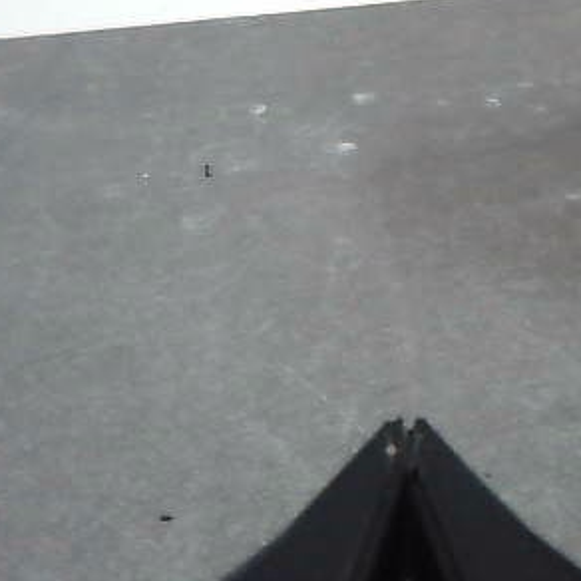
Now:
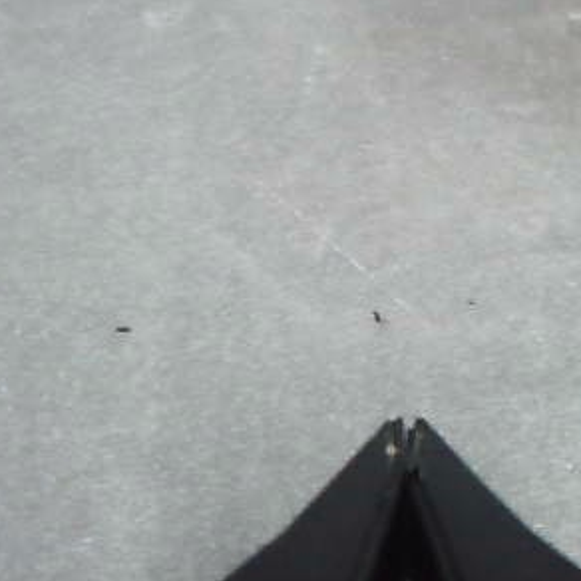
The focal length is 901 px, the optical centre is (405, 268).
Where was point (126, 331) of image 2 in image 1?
[169, 519]
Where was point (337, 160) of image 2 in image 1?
[359, 344]
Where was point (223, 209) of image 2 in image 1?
[256, 397]
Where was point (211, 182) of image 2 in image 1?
[245, 371]
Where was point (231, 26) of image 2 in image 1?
[260, 224]
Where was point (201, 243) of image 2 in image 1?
[237, 431]
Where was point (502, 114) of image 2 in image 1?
[509, 292]
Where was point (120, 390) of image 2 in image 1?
[164, 578]
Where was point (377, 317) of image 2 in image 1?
hidden
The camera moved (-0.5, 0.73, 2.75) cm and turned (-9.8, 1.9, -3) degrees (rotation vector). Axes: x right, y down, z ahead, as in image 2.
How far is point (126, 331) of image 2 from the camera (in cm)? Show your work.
In image 1: (169, 519)
Lens distortion: small
With the camera's turn undone = (169, 519) rotated by (9.8, -1.9, 3) degrees = (136, 348)
Disparity in y = 348 - 331 = 17 px
Pixels from centre = 348 - 268 = 80 px
Depth = (focal length · move down - pixels from centre · move ahead) / disparity = (901 · 0.73 - 80 · 2.75) / 17 = (657.73 - 220) / 17 = 437.73 / 17 = 25.7 cm
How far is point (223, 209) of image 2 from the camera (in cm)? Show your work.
In image 1: (256, 397)
Lens distortion: small
With the camera's turn undone = (256, 397) rotated by (9.8, -1.9, 3) degrees = (224, 234)
Disparity in y = 234 - 209 = 25 px
Pixels from centre = 234 - 268 = -34 px
Depth = (focal length · move down - pixels from centre · move ahead) / disparity = (901 · 0.73 - (-34) · 2.75) / 25 = (657.73 - (-93.5)) / 25 = 751.23 / 25 = 30.0 cm
